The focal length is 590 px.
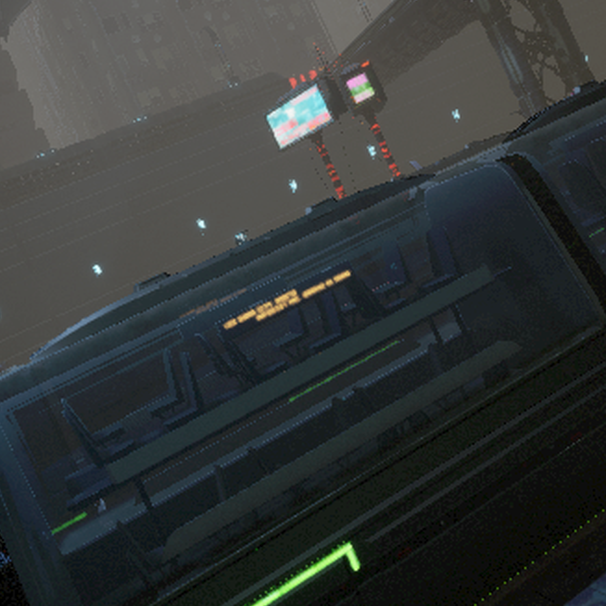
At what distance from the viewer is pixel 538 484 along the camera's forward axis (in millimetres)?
8405

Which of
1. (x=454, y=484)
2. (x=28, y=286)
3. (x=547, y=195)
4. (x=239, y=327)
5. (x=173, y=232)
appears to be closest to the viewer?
(x=239, y=327)

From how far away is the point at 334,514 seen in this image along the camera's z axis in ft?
23.6

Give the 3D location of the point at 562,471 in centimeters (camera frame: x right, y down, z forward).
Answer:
(325, 214, 858)

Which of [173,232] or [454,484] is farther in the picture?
[173,232]

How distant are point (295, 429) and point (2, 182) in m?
25.1

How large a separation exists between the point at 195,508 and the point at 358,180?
1160 inches

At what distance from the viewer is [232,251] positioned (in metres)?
8.00

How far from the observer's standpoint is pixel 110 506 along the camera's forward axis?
12424mm

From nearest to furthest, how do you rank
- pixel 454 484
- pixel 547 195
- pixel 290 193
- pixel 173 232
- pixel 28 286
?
pixel 454 484 → pixel 547 195 → pixel 28 286 → pixel 173 232 → pixel 290 193

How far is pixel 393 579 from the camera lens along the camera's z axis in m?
7.49

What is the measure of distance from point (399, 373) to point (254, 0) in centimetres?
4131

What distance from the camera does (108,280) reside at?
29.7 meters

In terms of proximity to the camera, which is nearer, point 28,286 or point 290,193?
point 28,286

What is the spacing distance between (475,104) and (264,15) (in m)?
17.6

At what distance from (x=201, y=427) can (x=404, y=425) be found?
4.45 m

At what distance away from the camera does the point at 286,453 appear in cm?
972

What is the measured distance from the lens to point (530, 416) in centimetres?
833

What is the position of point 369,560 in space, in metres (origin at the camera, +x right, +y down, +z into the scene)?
(0.69, 2.96, 7.38)

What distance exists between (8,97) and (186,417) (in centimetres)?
3902

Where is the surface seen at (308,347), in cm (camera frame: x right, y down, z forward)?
(1, 55, 794)

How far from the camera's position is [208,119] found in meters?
32.5
